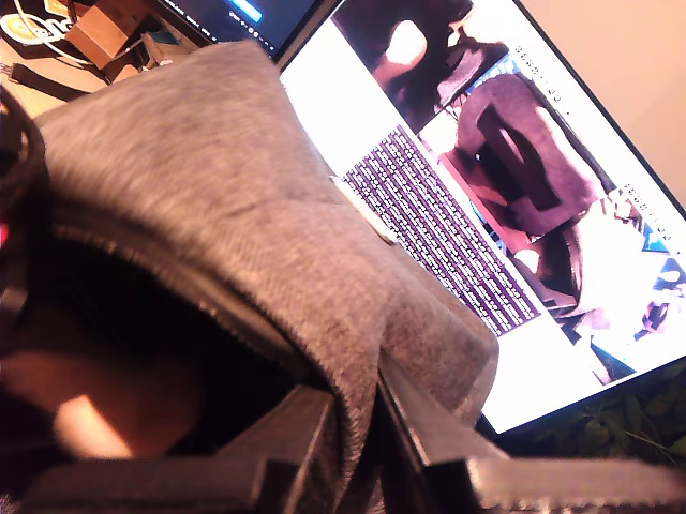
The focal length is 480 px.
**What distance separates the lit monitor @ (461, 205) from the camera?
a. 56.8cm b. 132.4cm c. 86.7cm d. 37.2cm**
a

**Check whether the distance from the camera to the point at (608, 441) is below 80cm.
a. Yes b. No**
a

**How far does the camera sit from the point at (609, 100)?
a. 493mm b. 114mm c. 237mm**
a

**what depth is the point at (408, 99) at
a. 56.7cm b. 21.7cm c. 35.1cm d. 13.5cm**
a

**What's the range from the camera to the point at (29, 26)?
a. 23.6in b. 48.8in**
a

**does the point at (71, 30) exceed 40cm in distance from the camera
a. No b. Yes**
b

